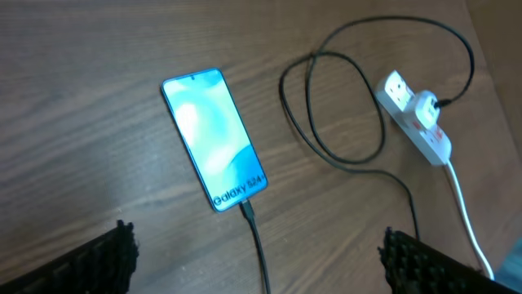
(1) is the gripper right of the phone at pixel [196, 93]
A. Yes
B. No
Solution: A
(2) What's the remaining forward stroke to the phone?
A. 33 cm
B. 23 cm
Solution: B
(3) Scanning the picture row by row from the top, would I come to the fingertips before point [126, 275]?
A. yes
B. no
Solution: A
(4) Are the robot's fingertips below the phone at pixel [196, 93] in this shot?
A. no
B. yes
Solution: B
